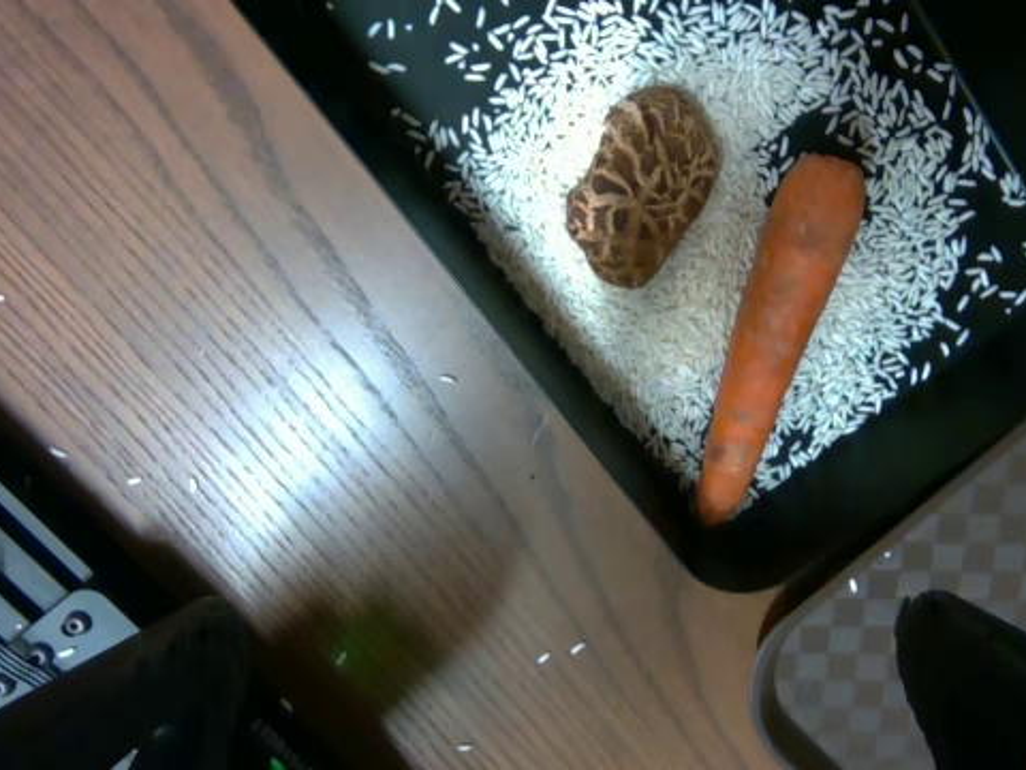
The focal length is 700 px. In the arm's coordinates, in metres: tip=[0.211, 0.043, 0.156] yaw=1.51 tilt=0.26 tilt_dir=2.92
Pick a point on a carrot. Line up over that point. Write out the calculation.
Carrot: at (817, 204)
Spot straight below the gripper: (553, 390)
Gap right in the picture ≈ 0.083 m
Gap up in the picture ≈ 0.066 m
Picture right, in the arm's axes = (cos(yaw), sin(yaw)) = (cos(1.51), sin(1.51)) = (0.061, 0.998)
Picture up, in the arm's axes = (-sin(yaw), cos(yaw)) = (-0.998, 0.061)
Move = gap right × picture right + gap up × picture up = 0.083 × (0.061, 0.998) + 0.066 × (-0.998, 0.061) = (-0.061, 0.087) m
Goal = tip + move = (0.211, 0.043) + (-0.061, 0.087) = (0.150, 0.130) m
Distance to move = √((-0.061)² + 0.087²) = 0.106 m
Lined up before moving (within 0.02 m)? 0.106 ≥ 0.02, so no
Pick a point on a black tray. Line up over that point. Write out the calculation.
Black tray: at (1003, 41)
Spot straight below the gripper: (553, 390)
Gap right in the picture ≈ 0.141 m
Gap up in the picture ≈ 0.118 m
Picture right, in the arm's axes = (cos(yaw), sin(yaw)) = (cos(1.51), sin(1.51)) = (0.061, 0.998)
Picture up, in the arm's axes = (-sin(yaw), cos(yaw)) = (-0.998, 0.061)
Move = gap right × picture right + gap up × picture up = 0.141 × (0.061, 0.998) + 0.118 × (-0.998, 0.061) = (-0.109, 0.148) m
Goal = tip + move = (0.211, 0.043) + (-0.109, 0.148) = (0.102, 0.191) m
Distance to move = √((-0.109)² + 0.148²) = 0.184 m
Lined up before moving (within 0.02 m)? 0.184 ≥ 0.02, so no
